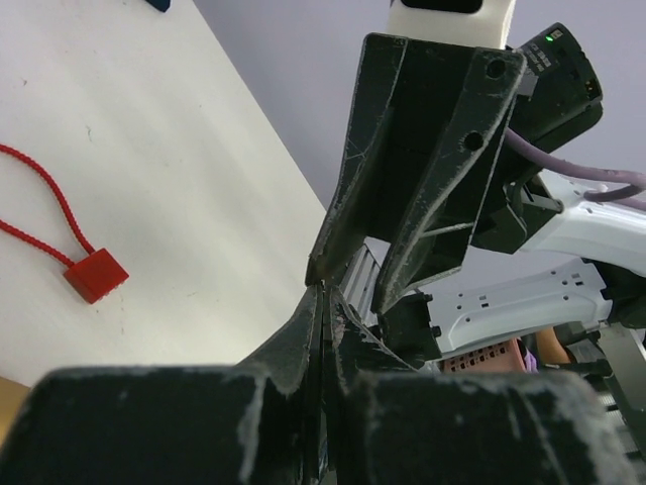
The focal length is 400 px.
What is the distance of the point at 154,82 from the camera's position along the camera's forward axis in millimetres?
474

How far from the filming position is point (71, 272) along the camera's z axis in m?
0.285

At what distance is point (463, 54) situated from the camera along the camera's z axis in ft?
0.554

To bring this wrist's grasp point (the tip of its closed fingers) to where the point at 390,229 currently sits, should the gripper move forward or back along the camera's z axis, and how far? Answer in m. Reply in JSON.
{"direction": "forward", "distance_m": 0.060}

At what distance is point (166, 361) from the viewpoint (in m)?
0.333

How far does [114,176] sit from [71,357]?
0.171 metres

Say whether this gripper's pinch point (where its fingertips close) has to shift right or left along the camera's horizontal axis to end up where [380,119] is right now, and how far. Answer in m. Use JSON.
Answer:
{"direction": "right", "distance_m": 0.025}

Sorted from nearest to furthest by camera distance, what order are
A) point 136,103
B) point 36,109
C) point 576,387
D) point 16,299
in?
point 576,387 → point 16,299 → point 36,109 → point 136,103

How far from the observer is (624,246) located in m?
0.353

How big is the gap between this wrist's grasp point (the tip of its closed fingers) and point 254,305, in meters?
0.328

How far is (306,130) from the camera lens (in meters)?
0.756

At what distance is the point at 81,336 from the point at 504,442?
0.324m

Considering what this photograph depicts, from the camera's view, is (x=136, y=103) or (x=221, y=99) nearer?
(x=136, y=103)

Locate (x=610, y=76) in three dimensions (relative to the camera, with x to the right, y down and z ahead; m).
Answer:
(0.437, -0.257, 0.605)

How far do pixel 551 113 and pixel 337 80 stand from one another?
52.6 centimetres

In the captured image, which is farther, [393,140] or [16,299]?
[16,299]

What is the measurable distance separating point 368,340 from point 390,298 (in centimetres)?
5.4

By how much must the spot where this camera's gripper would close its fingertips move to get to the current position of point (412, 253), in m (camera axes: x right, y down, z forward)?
(0.035, -0.015, 0.006)

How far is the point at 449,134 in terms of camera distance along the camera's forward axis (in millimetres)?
163

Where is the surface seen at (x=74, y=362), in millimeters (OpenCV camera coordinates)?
(-178, 84, 272)

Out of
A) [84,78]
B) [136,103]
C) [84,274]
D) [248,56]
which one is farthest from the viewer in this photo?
[248,56]

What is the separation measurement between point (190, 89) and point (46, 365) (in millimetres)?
395

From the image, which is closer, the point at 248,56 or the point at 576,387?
the point at 576,387

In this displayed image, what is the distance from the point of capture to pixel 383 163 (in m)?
0.189

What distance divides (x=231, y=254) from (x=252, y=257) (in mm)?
37

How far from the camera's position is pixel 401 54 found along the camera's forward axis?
0.174 meters

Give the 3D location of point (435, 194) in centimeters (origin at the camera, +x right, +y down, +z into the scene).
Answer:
(4.2, -1.9, 15.4)
